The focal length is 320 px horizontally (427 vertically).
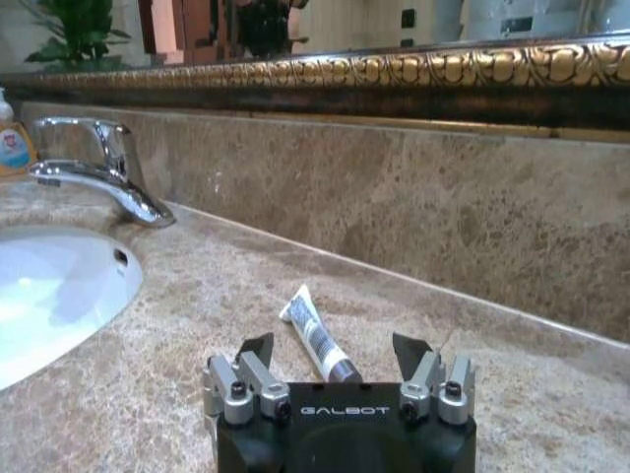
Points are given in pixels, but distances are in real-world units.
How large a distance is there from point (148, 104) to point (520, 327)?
0.656 metres

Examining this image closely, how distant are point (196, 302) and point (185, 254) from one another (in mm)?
111

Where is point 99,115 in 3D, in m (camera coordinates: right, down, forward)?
(-0.507, -0.222, 0.737)

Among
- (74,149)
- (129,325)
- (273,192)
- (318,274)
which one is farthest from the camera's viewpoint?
(74,149)

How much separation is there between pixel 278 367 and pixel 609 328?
0.273 meters

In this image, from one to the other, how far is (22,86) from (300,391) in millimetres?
1114

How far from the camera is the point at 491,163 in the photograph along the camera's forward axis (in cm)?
29.3

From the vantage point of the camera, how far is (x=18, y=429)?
0.213 meters

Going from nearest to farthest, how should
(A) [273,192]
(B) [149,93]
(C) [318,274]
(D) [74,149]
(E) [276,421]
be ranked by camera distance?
1. (E) [276,421]
2. (C) [318,274]
3. (A) [273,192]
4. (B) [149,93]
5. (D) [74,149]

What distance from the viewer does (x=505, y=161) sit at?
0.285 m

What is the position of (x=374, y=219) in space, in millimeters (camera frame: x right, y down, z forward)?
(65, -21, 370)

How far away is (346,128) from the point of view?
37.0cm

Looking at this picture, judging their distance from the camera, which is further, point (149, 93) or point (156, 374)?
point (149, 93)

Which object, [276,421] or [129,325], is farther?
[129,325]

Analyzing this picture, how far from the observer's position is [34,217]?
0.594m

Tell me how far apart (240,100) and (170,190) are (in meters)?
0.228

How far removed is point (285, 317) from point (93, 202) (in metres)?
0.543

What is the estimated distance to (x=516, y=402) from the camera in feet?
0.726

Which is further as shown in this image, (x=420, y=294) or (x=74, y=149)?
(x=74, y=149)

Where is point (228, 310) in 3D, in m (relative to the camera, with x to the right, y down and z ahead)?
(-0.090, 0.051, 0.321)

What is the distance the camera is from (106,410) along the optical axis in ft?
0.734

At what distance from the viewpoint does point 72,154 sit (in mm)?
871

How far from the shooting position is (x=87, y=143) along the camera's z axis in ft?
2.642
